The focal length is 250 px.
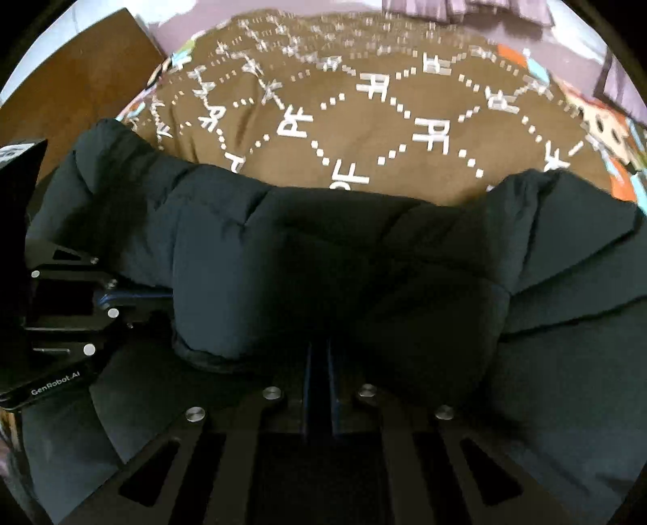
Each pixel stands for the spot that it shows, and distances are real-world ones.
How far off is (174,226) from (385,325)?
137 millimetres

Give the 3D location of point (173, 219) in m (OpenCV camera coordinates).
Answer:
(-0.093, -0.039, 0.135)

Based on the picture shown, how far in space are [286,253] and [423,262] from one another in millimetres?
69

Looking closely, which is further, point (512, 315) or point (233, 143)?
point (233, 143)

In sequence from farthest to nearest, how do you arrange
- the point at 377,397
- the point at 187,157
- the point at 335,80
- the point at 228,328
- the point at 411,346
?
the point at 187,157 → the point at 335,80 → the point at 228,328 → the point at 411,346 → the point at 377,397

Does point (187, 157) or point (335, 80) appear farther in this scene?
point (187, 157)

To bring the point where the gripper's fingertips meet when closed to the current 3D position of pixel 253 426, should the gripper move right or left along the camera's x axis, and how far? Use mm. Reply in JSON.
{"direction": "left", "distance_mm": 22}

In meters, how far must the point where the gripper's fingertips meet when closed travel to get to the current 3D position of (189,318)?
0.08

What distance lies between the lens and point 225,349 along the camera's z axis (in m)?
0.13

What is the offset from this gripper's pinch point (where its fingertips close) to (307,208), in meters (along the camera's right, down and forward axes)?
(-0.008, -0.077, 0.006)

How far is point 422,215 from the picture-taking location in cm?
12.2

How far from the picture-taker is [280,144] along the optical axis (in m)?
0.16

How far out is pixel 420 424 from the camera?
0.209 ft

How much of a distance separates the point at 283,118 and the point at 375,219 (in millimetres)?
116

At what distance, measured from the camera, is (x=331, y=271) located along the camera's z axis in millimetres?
124

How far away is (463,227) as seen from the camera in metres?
0.11

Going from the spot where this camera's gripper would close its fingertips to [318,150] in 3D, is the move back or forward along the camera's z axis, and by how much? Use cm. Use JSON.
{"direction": "forward", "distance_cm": 2.3}

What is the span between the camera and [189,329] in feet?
0.43

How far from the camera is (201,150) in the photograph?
0.18m

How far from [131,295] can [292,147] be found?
0.15 m

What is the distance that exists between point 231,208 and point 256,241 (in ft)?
0.09

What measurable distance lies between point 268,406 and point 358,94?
0.20 metres

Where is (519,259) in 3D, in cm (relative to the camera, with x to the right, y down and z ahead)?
(9.7, -1.0, 9.2)

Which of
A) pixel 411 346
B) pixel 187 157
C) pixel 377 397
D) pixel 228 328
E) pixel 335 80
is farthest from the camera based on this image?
pixel 187 157

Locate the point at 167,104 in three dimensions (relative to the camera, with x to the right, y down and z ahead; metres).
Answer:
(-0.178, -0.205, 0.194)

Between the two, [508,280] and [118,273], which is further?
[118,273]

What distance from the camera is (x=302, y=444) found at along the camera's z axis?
65 mm
